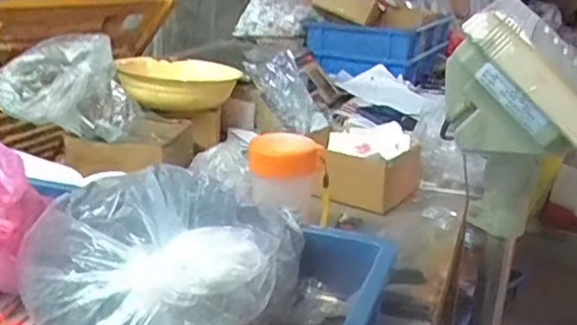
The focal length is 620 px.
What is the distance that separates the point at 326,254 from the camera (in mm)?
576

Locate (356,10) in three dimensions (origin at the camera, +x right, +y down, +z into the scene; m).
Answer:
(0.168, -0.371, 1.523)

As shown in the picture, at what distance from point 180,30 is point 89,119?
81.8 cm

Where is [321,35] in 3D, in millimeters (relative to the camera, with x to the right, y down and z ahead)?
(84, -329, 1613)

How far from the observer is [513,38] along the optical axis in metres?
0.55

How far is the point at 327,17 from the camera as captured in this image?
5.204 ft

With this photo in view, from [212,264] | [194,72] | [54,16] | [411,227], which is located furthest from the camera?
[54,16]

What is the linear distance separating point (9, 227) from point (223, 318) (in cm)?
24.8

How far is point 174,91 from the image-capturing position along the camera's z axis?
0.96 m

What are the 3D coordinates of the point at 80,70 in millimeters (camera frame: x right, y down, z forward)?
(-267, -119, 811)

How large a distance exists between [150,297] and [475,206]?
0.46 meters

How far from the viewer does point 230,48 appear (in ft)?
5.34

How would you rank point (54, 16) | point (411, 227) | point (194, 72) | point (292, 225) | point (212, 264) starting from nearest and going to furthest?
point (212, 264) < point (292, 225) < point (411, 227) < point (194, 72) < point (54, 16)

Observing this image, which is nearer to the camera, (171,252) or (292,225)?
(171,252)

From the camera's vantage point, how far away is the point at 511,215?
2.364 feet

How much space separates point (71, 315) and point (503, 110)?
1.352 feet

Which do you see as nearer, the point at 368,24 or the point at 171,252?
the point at 171,252

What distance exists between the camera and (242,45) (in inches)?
63.71

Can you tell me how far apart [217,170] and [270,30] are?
858 mm

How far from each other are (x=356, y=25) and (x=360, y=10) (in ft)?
0.12

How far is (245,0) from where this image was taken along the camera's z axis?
154.5cm

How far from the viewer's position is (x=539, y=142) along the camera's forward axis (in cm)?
57.7

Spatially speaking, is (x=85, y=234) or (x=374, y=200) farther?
(x=374, y=200)
